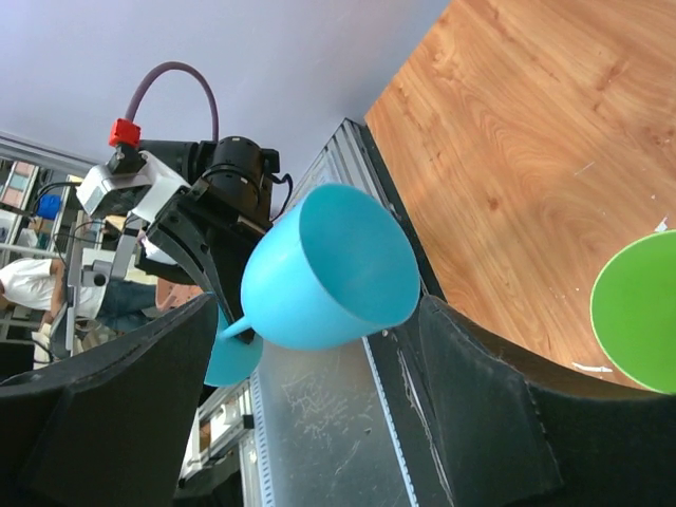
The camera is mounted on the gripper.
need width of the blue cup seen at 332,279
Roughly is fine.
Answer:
4 inches wide.
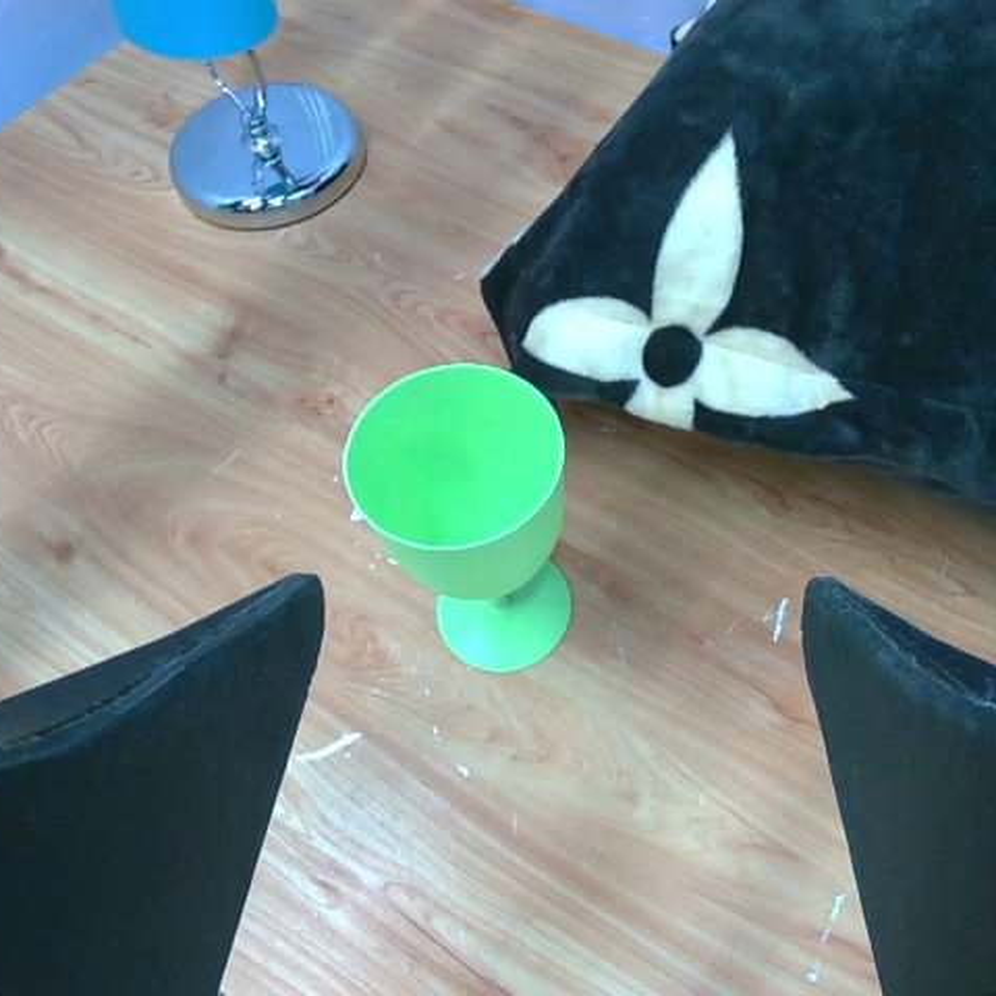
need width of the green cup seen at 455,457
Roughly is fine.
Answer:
3 inches wide.
